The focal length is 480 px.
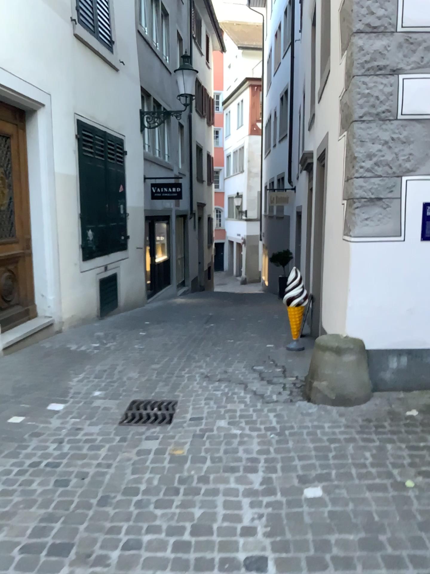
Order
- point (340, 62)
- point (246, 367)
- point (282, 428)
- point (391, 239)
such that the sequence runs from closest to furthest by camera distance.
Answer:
point (282, 428) → point (391, 239) → point (340, 62) → point (246, 367)

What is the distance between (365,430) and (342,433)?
0.15m

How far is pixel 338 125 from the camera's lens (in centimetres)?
411

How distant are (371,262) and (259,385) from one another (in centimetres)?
137

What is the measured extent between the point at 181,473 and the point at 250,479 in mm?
384

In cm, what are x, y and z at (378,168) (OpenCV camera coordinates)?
(120, -82, 349)

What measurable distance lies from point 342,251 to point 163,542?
96.4 inches

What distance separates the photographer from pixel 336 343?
359 centimetres

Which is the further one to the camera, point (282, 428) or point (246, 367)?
point (246, 367)

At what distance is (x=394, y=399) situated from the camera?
3.53 m

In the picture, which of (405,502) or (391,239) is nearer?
(405,502)

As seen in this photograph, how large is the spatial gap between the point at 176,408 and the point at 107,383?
86cm

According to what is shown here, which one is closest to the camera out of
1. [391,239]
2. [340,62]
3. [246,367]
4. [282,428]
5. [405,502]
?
[405,502]

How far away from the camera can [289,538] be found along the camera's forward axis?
201 centimetres

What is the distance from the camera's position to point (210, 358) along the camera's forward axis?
4922 millimetres

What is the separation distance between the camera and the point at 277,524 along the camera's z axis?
6.90 ft

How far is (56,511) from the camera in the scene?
224cm

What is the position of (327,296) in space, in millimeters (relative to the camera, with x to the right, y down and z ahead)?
(1093, 148, 4641)

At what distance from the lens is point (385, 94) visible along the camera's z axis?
3.40 meters

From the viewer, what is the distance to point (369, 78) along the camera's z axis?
11.1 ft

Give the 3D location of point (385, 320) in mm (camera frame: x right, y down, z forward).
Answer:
(1290, 301, 3613)

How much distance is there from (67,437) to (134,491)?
0.86 m

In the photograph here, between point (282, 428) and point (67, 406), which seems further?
point (67, 406)
